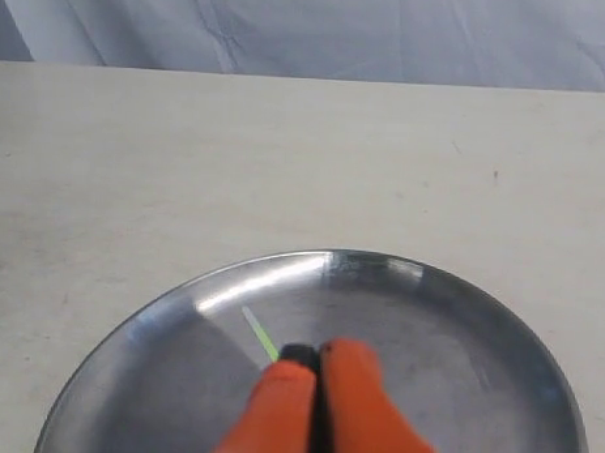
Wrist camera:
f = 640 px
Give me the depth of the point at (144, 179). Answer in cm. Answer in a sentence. That's 57.0 centimeters.
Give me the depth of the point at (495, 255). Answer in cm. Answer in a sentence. That's 42.4 centimeters.
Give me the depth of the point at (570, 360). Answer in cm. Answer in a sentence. That's 34.5 centimeters.
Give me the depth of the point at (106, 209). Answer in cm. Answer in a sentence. That's 53.5 centimeters.
